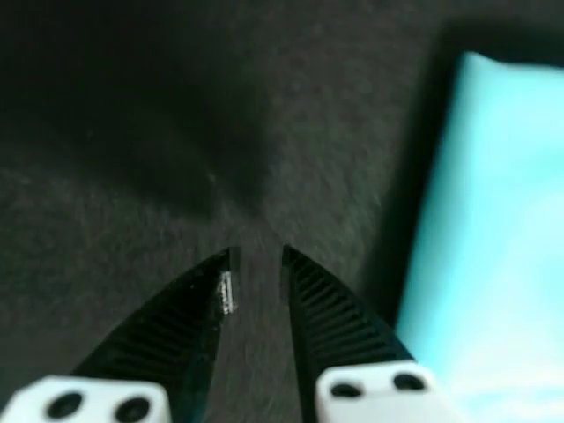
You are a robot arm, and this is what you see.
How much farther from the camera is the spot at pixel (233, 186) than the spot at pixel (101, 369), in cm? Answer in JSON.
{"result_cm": 7.2}
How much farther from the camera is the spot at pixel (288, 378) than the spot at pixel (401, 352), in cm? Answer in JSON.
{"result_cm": 9.8}
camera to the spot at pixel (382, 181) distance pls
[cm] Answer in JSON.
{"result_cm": 15.4}
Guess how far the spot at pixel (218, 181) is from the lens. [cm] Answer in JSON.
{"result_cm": 15.1}
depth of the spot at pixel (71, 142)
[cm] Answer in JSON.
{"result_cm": 14.3}
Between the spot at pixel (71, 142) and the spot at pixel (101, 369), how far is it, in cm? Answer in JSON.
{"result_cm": 9.2}
